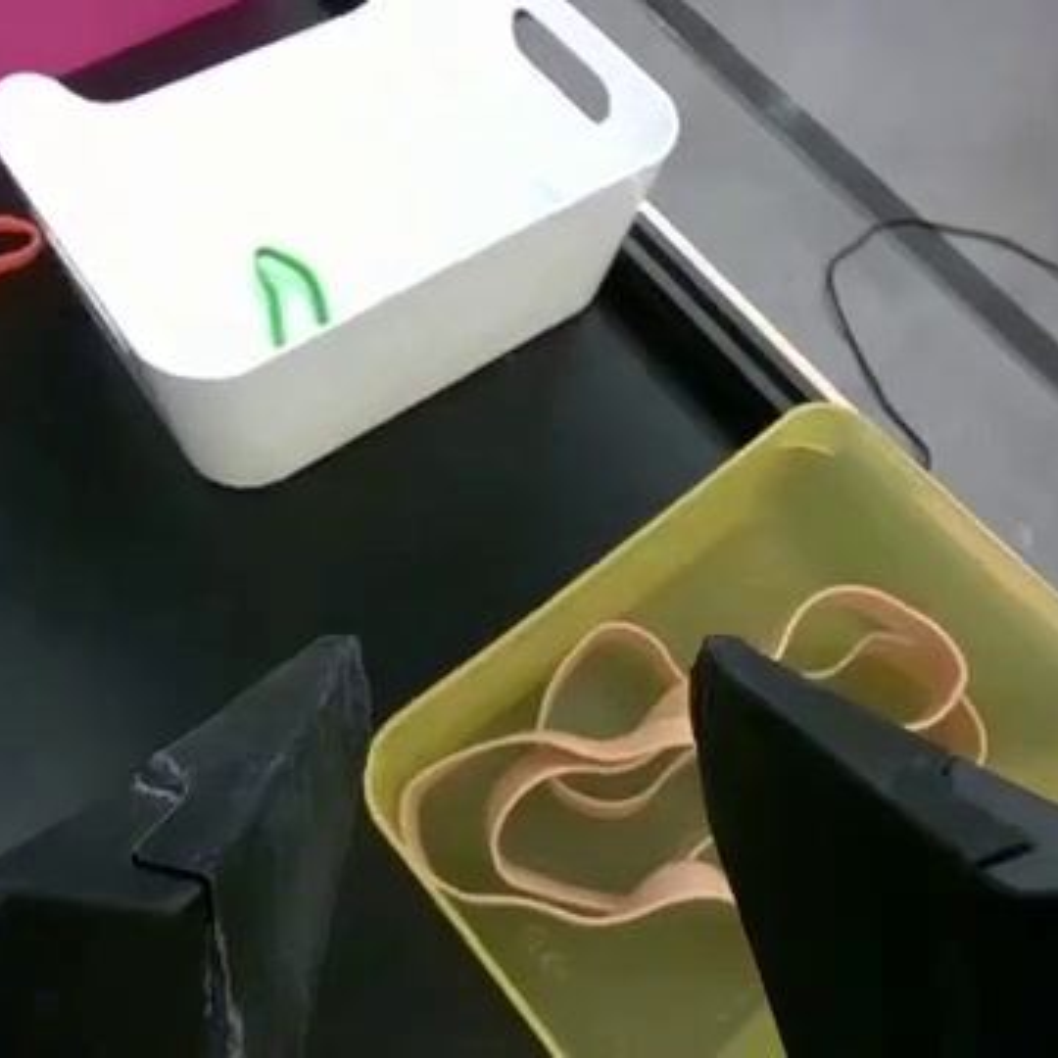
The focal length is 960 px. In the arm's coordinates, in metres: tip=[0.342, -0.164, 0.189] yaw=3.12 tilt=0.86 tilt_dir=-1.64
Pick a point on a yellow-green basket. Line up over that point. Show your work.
Yellow-green basket: pixel (991, 630)
Going straight down, the gripper lands at: (461, 894)
Gap right in the picture ≈ 0.156 m
Gap up in the picture ≈ 0.071 m
Picture right, in the arm's axes = (cos(yaw), sin(yaw)) = (cos(3.12), sin(3.12)) = (-1.000, 0.022)
Picture up, in the arm's axes = (-sin(yaw), cos(yaw)) = (-0.022, -1.000)
Move = gap right × picture right + gap up × picture up = 0.156 × (-1.000, 0.022) + 0.071 × (-0.022, -1.000) = (-0.158, -0.068) m
Target = tip + move = (0.342, -0.164) + (-0.158, -0.068) = (0.184, -0.232) m
Distance to move = √((-0.158)² + (-0.068)²) = 0.172 m
Lined up before moving (within 0.02 m)? 0.172 ≥ 0.02, so no
